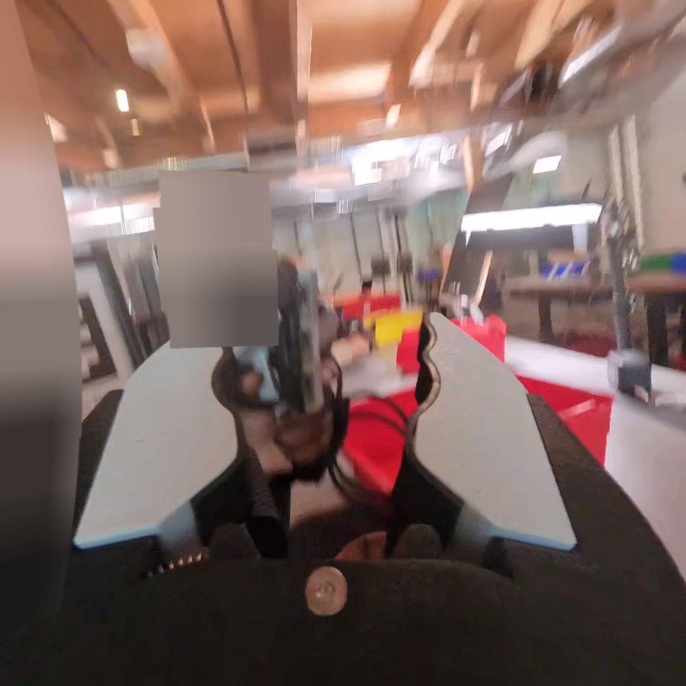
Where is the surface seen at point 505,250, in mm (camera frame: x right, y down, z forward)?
(382, -217, 891)

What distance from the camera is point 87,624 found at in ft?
0.150

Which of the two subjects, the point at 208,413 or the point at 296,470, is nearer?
the point at 208,413

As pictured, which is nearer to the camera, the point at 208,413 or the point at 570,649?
the point at 570,649

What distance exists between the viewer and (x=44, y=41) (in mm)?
3008

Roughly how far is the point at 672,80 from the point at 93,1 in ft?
19.929

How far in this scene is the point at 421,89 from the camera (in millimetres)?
4875

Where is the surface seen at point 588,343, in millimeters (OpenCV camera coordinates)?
(1821, 11, 2848)

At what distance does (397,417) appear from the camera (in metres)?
0.621

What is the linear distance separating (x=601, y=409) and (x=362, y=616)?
1.651 ft

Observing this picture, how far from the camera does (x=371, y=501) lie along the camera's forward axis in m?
0.480

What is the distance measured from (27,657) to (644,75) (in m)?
6.729

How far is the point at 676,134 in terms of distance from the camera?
456.1cm

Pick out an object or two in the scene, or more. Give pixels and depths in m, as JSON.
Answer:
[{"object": "white table", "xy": [672, 492], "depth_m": 0.430}, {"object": "yellow bin", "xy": [390, 325], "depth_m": 1.559}]

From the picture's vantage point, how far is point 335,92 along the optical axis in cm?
469.6

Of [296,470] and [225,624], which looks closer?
[225,624]

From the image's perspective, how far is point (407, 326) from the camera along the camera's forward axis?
62.24 inches

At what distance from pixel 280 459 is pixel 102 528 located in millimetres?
229
